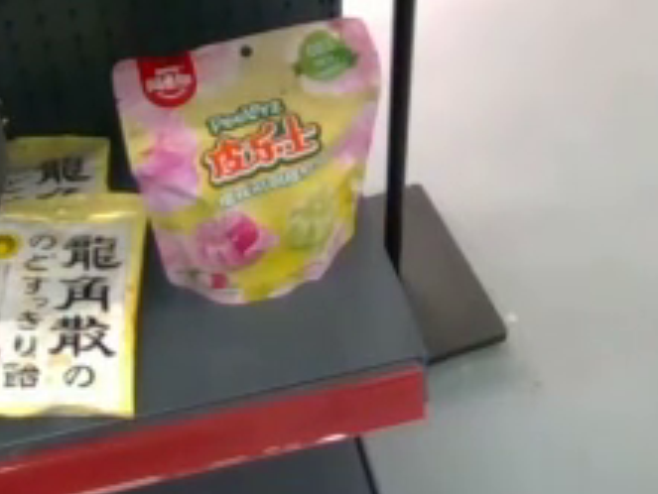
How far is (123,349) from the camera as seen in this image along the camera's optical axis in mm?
687

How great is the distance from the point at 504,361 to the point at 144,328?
29.24 inches

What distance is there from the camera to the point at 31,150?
0.806 metres

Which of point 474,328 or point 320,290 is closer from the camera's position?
point 320,290

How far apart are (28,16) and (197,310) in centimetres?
26.9

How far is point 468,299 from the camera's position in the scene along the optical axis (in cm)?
136.5

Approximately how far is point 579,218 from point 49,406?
1069 mm

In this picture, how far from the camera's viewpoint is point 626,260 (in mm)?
1493

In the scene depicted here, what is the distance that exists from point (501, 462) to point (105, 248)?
703mm

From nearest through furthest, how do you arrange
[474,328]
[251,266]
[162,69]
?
[162,69]
[251,266]
[474,328]

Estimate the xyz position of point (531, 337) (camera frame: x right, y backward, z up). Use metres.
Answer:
(0.283, -1.386, -0.124)

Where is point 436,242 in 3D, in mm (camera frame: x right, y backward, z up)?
(155, -1417, 8)

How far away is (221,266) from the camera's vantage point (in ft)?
2.333

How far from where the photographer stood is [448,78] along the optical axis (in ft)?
5.737

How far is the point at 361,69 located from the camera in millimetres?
638

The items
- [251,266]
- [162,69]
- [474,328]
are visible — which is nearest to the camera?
[162,69]

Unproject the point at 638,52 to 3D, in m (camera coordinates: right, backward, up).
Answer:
(0.578, -1.820, 0.364)

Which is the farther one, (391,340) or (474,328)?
(474,328)

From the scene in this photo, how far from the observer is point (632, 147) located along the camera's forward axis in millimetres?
1664

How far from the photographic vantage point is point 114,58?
80.7cm

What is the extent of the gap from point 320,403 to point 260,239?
122 mm

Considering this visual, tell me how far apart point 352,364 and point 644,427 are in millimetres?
737

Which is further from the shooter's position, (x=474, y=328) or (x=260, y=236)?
(x=474, y=328)
